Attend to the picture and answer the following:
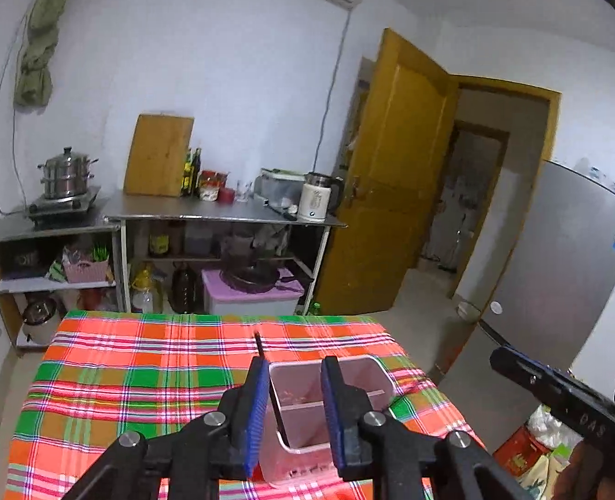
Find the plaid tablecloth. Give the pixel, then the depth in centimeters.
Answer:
(125,384), 33.0 centimeters

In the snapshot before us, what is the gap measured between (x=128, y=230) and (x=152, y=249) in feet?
0.767

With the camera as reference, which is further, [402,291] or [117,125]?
[402,291]

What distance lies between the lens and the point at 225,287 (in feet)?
4.673

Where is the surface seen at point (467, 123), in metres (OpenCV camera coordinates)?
(1.857, -1.546, 2.701)

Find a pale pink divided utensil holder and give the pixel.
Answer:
(374, 375)

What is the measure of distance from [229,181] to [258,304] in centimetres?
73.7

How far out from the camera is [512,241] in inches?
91.09

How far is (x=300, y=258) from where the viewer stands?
5.828ft

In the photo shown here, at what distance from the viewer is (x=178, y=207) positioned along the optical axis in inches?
47.75

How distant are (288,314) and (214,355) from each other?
43.99 inches

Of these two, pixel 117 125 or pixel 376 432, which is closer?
pixel 376 432

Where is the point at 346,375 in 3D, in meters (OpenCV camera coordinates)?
(0.051, 0.161, 0.338)

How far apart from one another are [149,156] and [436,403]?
158.7 centimetres

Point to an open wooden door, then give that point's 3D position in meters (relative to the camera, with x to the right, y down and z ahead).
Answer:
(393, 177), at (0.543, -0.476, 1.718)

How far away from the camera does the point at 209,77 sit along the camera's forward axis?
4.270ft

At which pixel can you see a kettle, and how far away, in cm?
[314,200], 140.2 cm

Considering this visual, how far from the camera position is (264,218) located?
4.367ft

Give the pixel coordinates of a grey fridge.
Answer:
(554, 292)

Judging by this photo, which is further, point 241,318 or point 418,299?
point 418,299

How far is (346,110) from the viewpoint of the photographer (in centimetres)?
175.6

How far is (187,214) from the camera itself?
1152 millimetres
